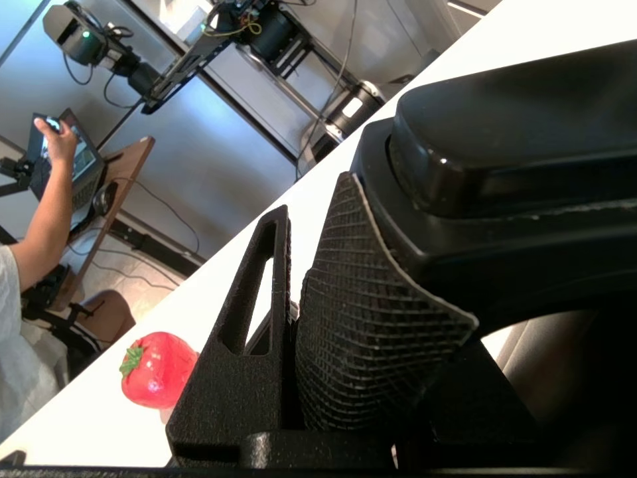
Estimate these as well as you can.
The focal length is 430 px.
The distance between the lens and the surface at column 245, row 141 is 164.9 cm.
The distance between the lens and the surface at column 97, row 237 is 104.0 cm.
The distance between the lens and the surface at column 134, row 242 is 134.8 cm.
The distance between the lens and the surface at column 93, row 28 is 88.2 cm.
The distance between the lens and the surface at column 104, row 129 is 145.1 cm.
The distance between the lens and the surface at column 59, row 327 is 108.7 cm.
